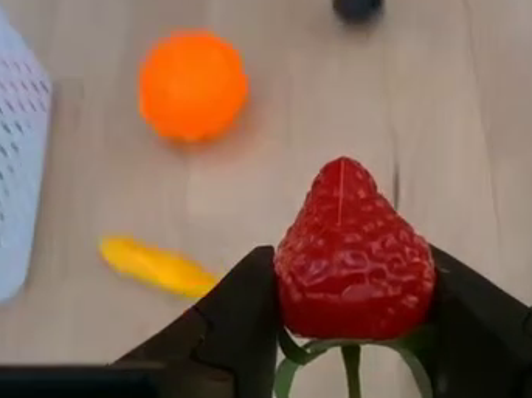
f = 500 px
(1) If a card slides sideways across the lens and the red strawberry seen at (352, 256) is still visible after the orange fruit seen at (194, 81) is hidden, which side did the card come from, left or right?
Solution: left
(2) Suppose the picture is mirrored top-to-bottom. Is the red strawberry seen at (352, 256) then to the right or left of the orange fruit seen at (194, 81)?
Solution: right
